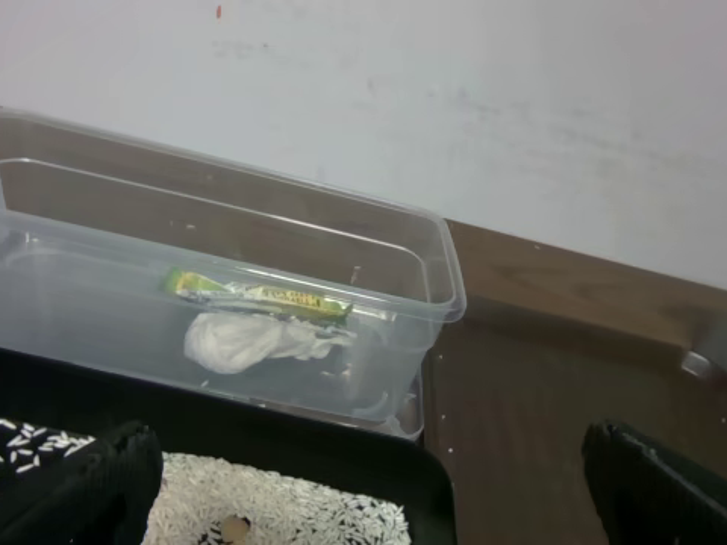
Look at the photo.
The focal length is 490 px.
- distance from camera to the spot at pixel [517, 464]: 31.2 cm
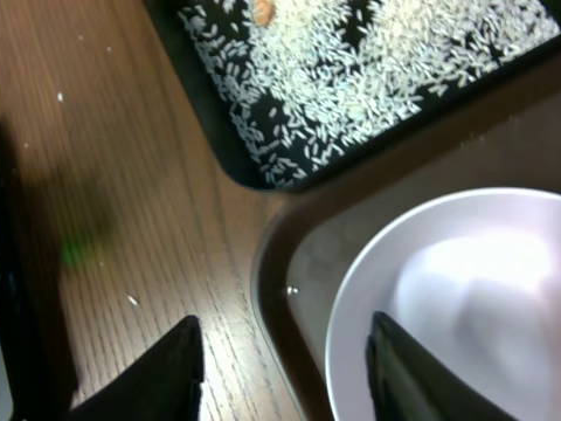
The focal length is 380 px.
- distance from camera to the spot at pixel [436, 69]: 19.6 cm
